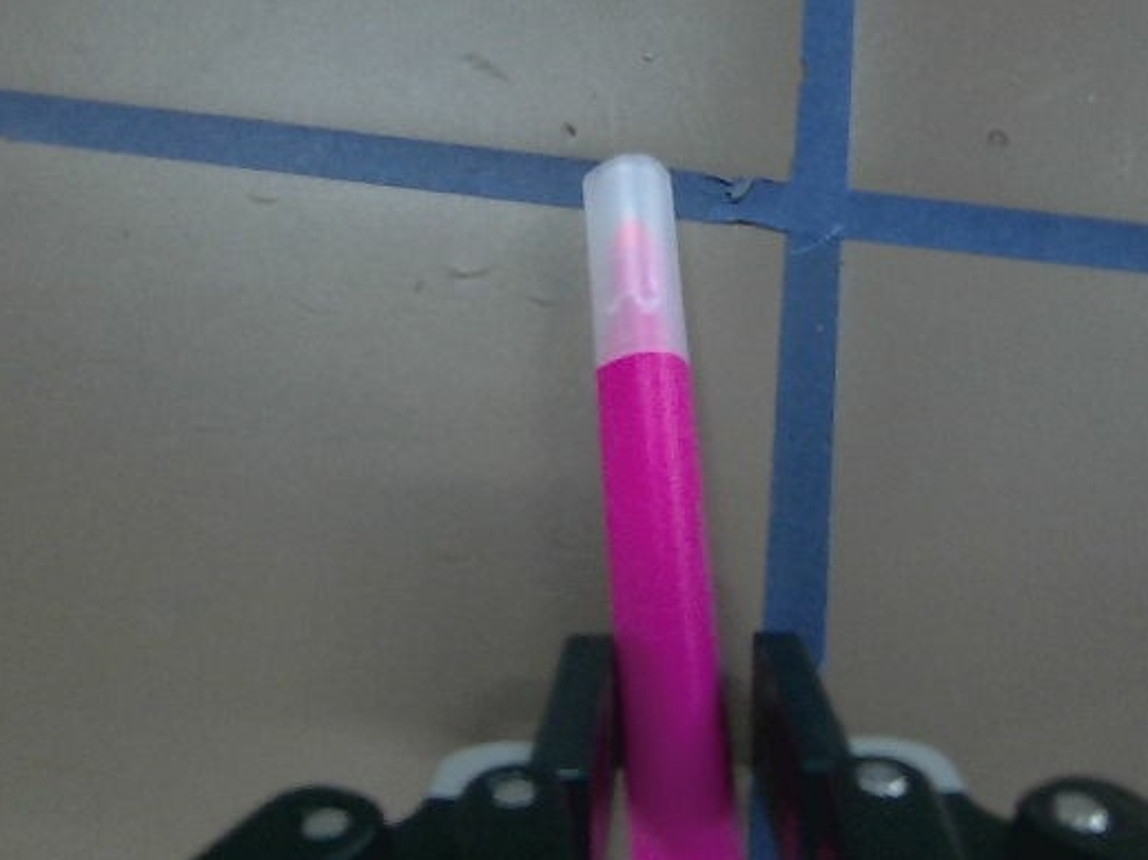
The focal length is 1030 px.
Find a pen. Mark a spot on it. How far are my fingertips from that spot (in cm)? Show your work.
Where the fingertips would meet: at (676, 706), depth ≈ 16.0 cm
Pen: at (652, 537), depth ≈ 15.0 cm
Forward = object depth - fingertip depth = 15.0 - 16.0 = -1.0 cm
Right of the fingertips ≈ -0.4 cm
Down from the fingertips ≈ -2.8 cm
Total distance = √(forward² + right² + down²) = √((-1.0)² + (-0.4)² + (-2.8)²) = 3.0 cm
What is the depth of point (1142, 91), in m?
0.195
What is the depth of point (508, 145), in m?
0.189
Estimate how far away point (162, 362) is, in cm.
17.4
